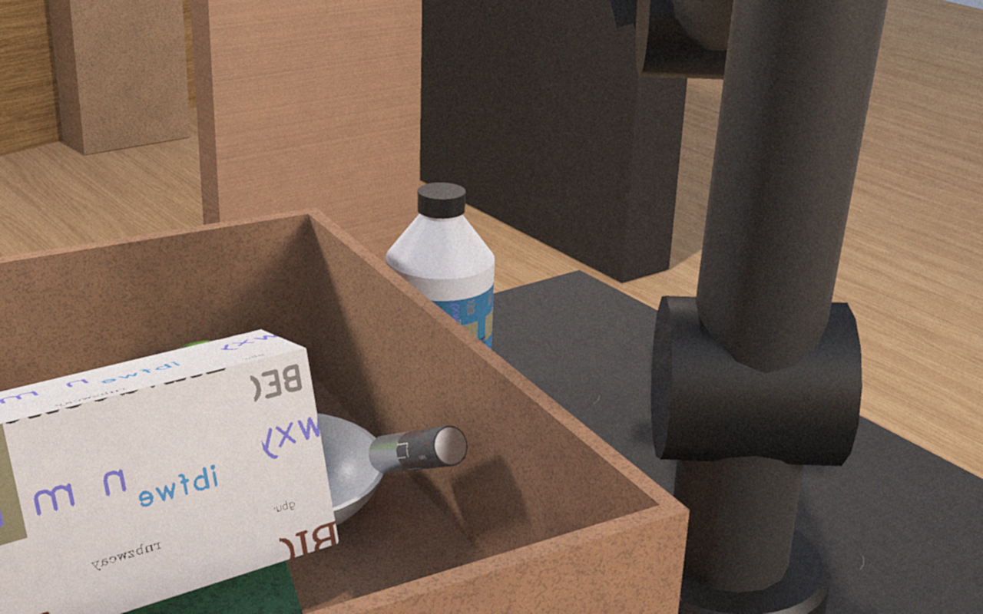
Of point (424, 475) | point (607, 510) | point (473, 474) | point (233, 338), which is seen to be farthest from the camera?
point (424, 475)

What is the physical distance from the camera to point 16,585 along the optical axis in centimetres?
58.7

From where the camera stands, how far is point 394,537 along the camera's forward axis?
750 millimetres

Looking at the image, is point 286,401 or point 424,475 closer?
point 286,401

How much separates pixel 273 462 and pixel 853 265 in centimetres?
238.5

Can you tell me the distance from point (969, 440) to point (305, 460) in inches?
70.01

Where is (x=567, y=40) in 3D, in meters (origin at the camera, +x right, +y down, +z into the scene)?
(0.152, -0.529, 2.683)

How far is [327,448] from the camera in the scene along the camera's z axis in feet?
2.634

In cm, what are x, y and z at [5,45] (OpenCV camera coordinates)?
(-115.9, -62.4, 322.7)

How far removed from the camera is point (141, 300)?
83.8 centimetres

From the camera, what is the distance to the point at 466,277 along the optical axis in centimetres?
83.3

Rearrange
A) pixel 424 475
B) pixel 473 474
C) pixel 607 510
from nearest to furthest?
pixel 607 510, pixel 473 474, pixel 424 475

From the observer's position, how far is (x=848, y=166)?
567 mm

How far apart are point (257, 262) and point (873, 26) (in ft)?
1.499

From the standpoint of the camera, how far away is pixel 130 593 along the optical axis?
612 mm

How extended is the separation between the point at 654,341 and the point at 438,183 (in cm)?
23.0

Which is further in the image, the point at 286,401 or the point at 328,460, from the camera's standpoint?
the point at 328,460

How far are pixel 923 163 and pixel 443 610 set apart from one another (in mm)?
3220

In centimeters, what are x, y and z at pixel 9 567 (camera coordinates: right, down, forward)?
(-20.8, 11.3, 58.5)

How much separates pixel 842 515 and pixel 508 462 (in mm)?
225

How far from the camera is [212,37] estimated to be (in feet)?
6.492

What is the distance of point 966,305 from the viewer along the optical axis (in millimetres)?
2685
